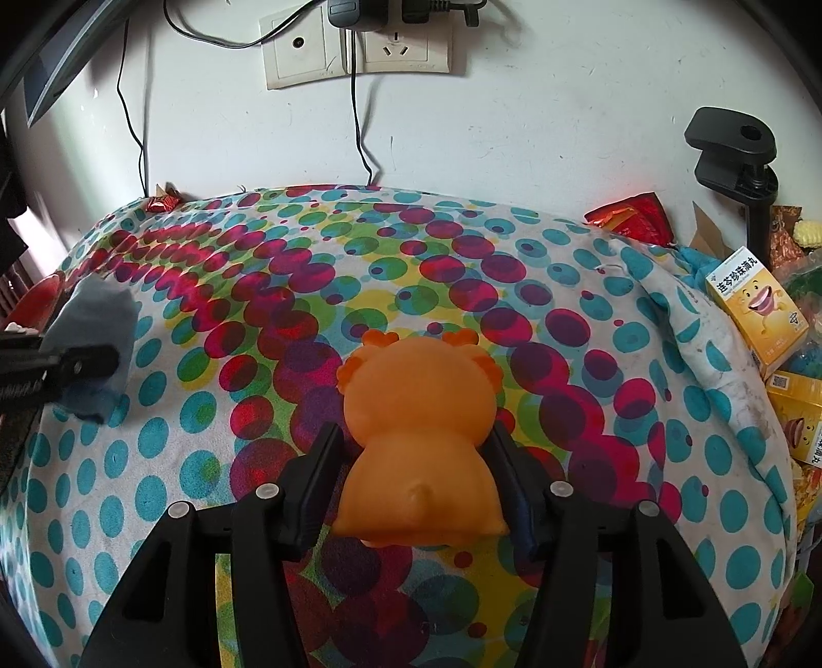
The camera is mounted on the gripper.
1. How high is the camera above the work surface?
12.2 centimetres.
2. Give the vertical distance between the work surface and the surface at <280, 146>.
5.1 centimetres.
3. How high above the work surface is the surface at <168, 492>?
0.0 centimetres.
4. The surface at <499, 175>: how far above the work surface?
2.6 centimetres.
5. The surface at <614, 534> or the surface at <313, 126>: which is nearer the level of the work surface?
The surface at <614, 534>.
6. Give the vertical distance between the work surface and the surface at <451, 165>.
2.9 centimetres.
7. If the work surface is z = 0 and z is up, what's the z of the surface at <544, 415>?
0.0 centimetres.
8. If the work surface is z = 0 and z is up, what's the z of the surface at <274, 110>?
9.2 centimetres.
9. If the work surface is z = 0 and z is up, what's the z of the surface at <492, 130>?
6.7 centimetres.
